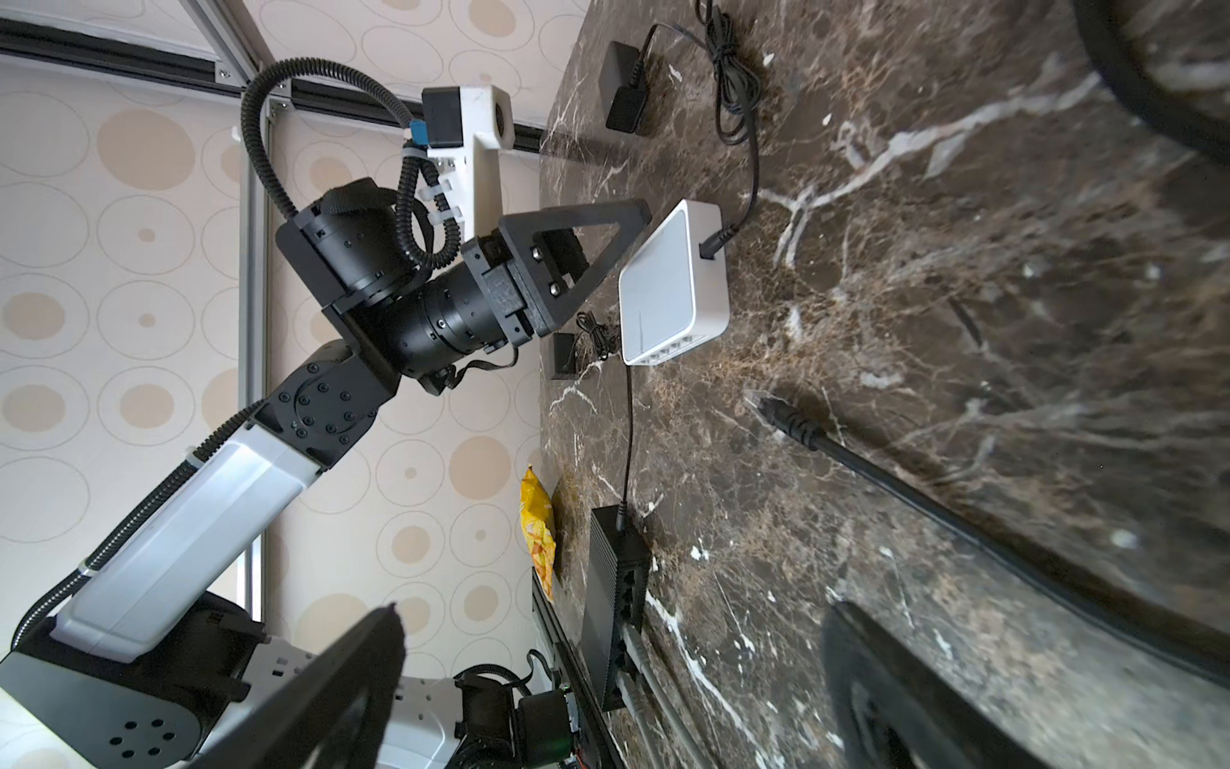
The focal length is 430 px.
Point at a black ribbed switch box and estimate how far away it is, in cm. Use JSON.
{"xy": [617, 578], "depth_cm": 32.0}
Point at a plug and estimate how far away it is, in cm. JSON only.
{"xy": [621, 86], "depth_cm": 31.8}
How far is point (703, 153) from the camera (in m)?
0.259
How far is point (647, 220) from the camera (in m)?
0.252
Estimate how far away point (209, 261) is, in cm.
62.1
